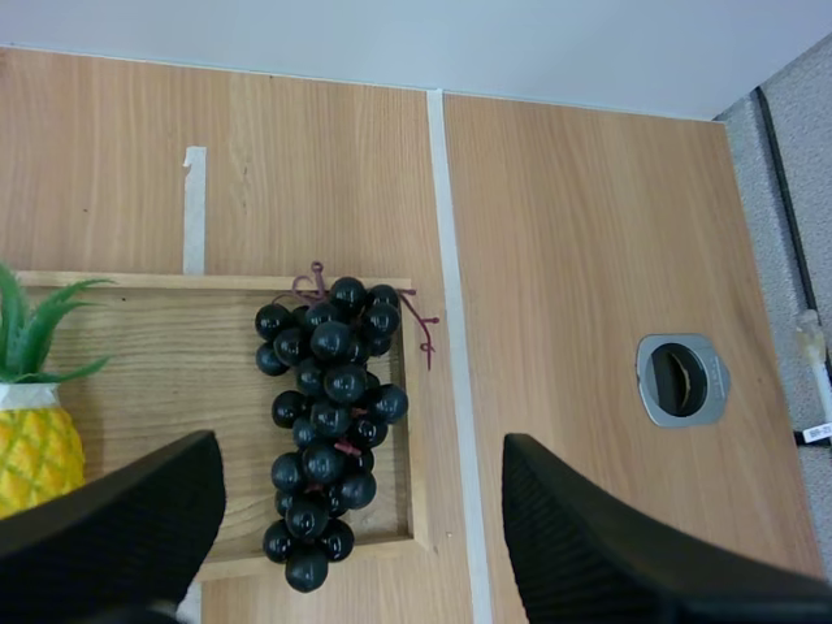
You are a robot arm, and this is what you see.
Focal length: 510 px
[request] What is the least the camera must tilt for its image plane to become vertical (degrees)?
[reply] ~71 deg
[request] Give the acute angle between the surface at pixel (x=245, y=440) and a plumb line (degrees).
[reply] ~89 deg
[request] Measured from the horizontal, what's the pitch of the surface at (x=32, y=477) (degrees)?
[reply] ~38 deg
